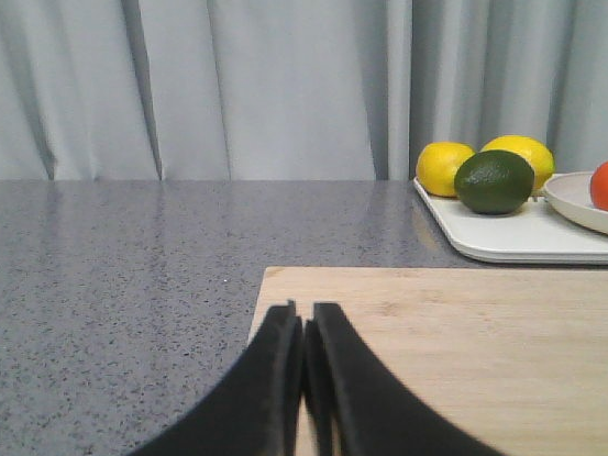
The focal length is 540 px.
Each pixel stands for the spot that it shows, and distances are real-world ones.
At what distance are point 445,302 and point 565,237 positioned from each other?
0.688ft

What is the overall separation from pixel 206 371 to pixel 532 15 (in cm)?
58.9

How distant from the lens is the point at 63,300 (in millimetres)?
379

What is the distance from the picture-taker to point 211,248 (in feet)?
1.55

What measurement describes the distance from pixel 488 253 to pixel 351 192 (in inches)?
9.68

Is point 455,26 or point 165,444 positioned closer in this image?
point 165,444

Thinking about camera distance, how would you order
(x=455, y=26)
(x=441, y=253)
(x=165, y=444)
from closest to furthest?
(x=165, y=444), (x=441, y=253), (x=455, y=26)

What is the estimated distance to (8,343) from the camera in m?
0.33

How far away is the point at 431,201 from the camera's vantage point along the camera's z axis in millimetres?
560

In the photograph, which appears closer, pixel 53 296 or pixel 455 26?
pixel 53 296

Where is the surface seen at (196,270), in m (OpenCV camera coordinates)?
(-0.085, 0.034, 0.426)

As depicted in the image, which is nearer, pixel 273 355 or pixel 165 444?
pixel 165 444

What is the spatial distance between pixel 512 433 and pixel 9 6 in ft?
2.23

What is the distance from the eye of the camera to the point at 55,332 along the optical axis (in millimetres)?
337

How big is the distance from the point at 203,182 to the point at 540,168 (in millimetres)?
401

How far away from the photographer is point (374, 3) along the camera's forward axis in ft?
2.12

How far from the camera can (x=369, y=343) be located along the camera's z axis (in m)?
0.29

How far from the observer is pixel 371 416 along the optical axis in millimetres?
74

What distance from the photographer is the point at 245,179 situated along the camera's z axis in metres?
0.71

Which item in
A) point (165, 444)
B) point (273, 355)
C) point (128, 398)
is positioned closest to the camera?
point (165, 444)

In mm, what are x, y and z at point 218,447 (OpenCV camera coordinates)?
(-10, 26, 66)

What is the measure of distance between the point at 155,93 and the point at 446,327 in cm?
48.4

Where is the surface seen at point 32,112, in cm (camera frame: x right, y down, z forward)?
(-33.8, -14.4, 67.3)
